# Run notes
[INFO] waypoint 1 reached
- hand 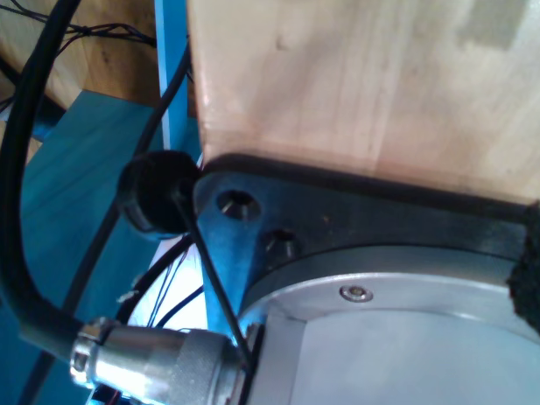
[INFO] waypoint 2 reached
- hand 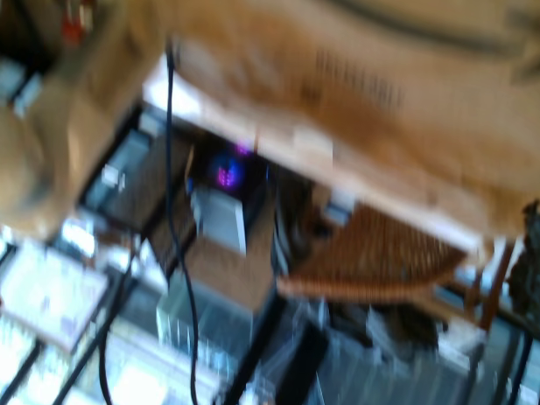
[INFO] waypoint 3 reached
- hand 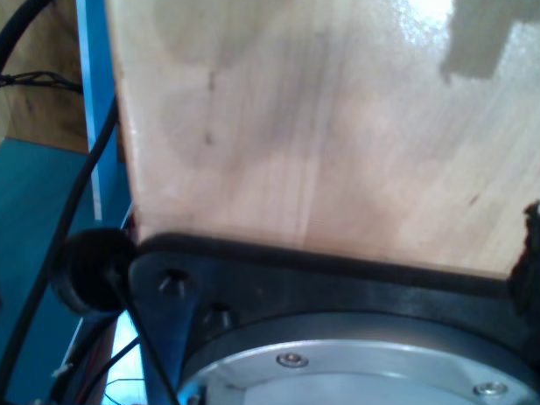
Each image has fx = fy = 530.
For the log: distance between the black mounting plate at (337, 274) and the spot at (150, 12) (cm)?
Around 7.2 centimetres
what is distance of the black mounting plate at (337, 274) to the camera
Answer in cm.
Around 13.0 centimetres
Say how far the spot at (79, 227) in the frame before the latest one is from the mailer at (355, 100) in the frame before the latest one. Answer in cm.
Around 186.9 centimetres
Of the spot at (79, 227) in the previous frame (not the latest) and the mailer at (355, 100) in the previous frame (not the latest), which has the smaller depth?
The mailer at (355, 100) in the previous frame (not the latest)
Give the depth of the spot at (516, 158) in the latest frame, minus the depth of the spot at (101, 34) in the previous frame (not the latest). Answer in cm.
-48.8 centimetres
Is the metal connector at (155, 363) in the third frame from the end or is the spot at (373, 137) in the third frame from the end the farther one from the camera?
The metal connector at (155, 363) in the third frame from the end
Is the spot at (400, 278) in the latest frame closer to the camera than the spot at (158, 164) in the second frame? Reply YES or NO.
YES
